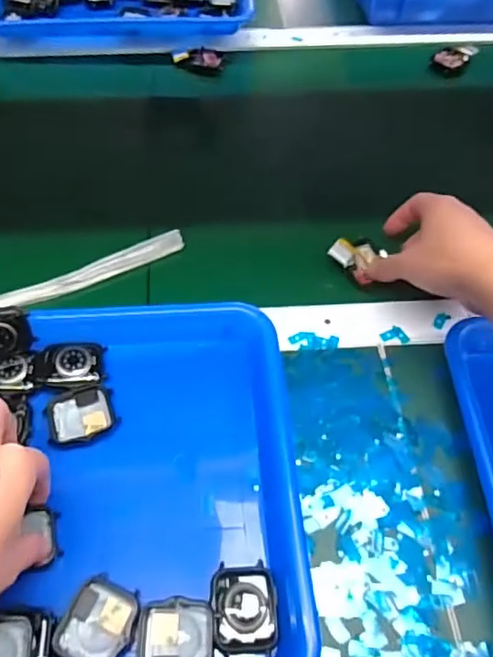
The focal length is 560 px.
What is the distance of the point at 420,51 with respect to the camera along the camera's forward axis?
2.147 ft

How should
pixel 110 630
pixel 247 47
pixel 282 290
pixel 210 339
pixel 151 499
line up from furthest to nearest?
1. pixel 282 290
2. pixel 247 47
3. pixel 210 339
4. pixel 151 499
5. pixel 110 630

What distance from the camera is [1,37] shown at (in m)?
0.63

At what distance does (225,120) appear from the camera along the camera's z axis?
114.2 centimetres

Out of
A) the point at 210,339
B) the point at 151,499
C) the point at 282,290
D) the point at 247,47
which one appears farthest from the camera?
the point at 282,290

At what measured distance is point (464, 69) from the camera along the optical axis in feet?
2.15

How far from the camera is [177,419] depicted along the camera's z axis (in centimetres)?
39.1

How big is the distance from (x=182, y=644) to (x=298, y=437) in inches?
5.68

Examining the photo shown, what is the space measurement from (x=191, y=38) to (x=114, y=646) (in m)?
0.62

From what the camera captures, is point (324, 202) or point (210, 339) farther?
point (324, 202)

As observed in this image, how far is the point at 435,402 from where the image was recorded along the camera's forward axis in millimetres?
413

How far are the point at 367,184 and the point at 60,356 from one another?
0.94 metres

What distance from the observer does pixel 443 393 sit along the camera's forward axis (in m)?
0.42

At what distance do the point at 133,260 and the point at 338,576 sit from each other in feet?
0.94

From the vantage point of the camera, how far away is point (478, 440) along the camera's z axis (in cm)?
37.3

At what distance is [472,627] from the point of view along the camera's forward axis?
1.101ft

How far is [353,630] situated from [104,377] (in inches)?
8.87

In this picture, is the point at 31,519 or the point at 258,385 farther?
the point at 258,385

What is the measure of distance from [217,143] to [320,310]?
32.29 inches

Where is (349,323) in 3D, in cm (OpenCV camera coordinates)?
(8.1, -0.5, 44.7)

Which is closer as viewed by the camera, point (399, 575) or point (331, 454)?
point (399, 575)

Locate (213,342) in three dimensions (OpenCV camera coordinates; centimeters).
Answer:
(-2.4, 1.0, 41.0)

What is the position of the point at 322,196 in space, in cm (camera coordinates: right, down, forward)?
(16.3, -28.6, 120.7)
